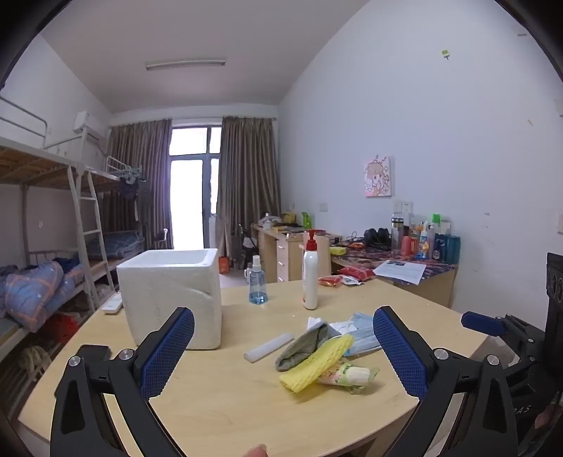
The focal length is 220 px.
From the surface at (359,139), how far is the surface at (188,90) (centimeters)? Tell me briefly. The surface at (188,90) lies at a distance from the surface at (359,139) of about 303.3 cm.
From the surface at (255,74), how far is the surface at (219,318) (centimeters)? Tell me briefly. The surface at (219,318) lies at a distance from the surface at (255,74) of about 350.1 cm.
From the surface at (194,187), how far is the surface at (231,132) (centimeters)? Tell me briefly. The surface at (231,132) lies at a distance from the surface at (194,187) of about 120.9 cm.
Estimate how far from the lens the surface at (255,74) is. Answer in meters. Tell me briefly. The z-distance from the camera to the surface at (255,74) is 2.549 m.
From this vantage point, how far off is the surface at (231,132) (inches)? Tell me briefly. In this image, the depth of the surface at (231,132) is roughly 135.7 in.
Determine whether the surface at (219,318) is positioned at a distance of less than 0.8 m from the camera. Yes
